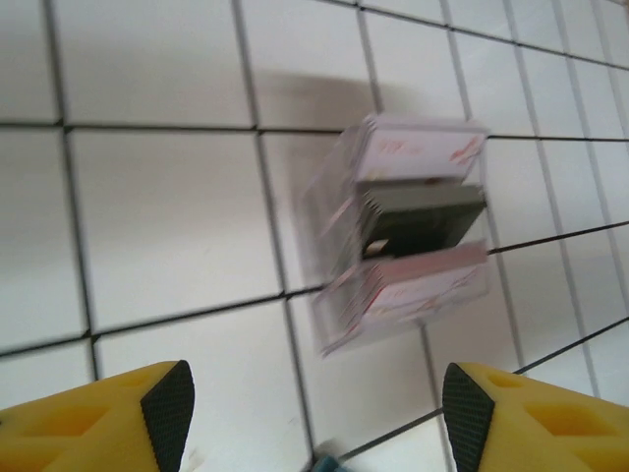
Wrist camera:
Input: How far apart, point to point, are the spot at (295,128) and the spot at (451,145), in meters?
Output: 0.096
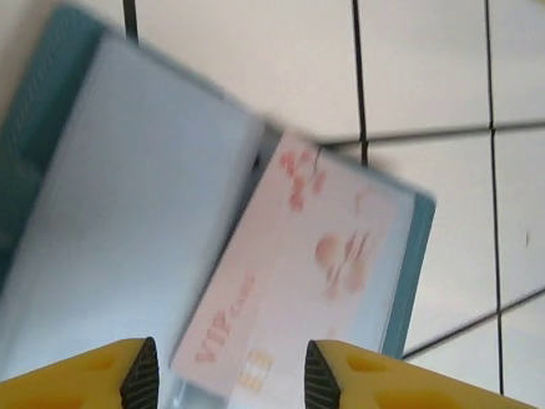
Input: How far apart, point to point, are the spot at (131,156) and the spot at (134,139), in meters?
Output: 0.005
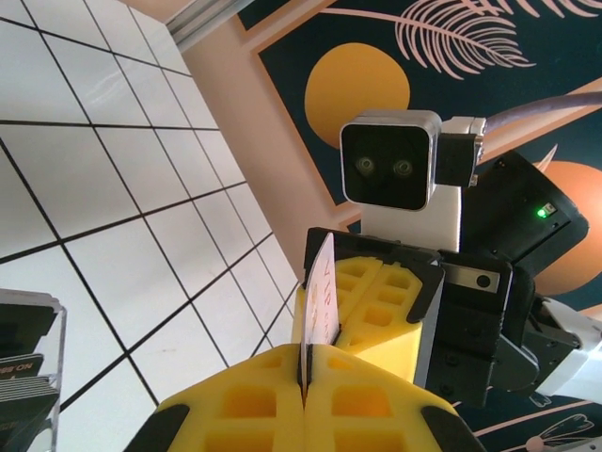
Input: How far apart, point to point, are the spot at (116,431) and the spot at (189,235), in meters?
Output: 0.222
